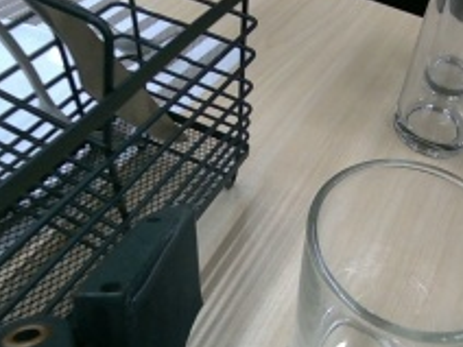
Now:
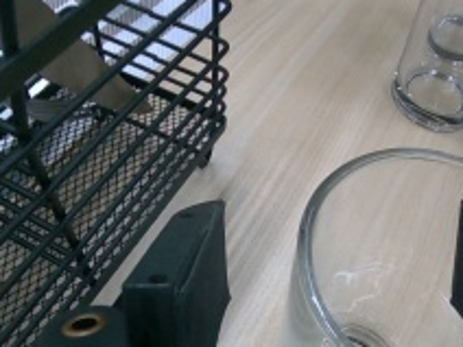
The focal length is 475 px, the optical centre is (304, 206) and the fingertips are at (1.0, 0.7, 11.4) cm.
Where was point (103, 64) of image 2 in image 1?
[155, 105]
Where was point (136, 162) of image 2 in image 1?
[175, 182]
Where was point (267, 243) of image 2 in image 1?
[284, 252]
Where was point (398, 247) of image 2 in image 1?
[398, 252]
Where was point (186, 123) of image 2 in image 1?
[216, 150]
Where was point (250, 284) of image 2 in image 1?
[269, 286]
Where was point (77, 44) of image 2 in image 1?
[141, 90]
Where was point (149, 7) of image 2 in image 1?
[193, 58]
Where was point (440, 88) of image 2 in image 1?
[436, 120]
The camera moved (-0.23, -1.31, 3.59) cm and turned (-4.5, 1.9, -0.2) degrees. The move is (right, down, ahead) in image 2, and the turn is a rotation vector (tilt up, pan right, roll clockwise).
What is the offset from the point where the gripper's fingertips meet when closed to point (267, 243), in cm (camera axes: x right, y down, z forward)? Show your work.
Match in image 1: (284, 252)
Lens distortion: small
With the camera's turn undone = (284, 252) rotated by (4.5, -1.9, 0.2) degrees = (268, 215)
Disparity in y = 215 − 243 = -28 px
Pixels from centre = 215 − 206 = 9 px
Depth = (focal length × move down − pixels from centre × move ahead) ÷ disparity = (475 × (-1.31) − 9 × 3.59) ÷ (-28) = (-622.25 − 32.31) ÷ (-28) = -654.56 ÷ (-28) = 23.4 cm
Right of the camera = (x − centre x) × depth ÷ focal length = (267 − 304) × 23.4 ÷ 475 = -1.8 cm
Down from the camera = (y − centre y) × depth ÷ focal length = (243 − 206) × 23.4 ÷ 475 = 1.8 cm
From the fingertips = (right, down, depth) − fingertips = (-1.8, 1.8, 23.4) − (1.0, 0.7, 11.4) = (-2.8, 1.1, 12.0) cm
Is that point where the fingertips would close? no
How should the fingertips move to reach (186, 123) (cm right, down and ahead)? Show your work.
Match in image 1: (216, 150)
Lens distortion: small
With the camera's turn undone = (216, 150) rotated by (4.5, -1.9, 0.2) degrees = (199, 111)
Disparity in x = 199 − 186 = 13 px
Pixels from centre = 199 − 304 = -105 px
Depth = (focal length × move right − pixels from centre × move ahead) ÷ disparity = (475 × (-0.23) − (-105) × 3.59) ÷ 13 = (-109.25 − (-376.95)) ÷ 13 = 267.7 ÷ 13 = 20.6 cm
Right of the camera = (x − centre x) × depth ÷ focal length = (186 − 304) × 20.6 ÷ 475 = -5.1 cm
Down from the camera = (y − centre y) × depth ÷ focal length = (123 − 206) × 20.6 ÷ 475 = -3.6 cm
From the fingertips = (right, down, depth) − fingertips = (-5.1, -3.6, 20.6) − (1.0, 0.7, 11.4) = (-6.1, -4.3, 9.2) cm
Is that point where the fingertips would close? no
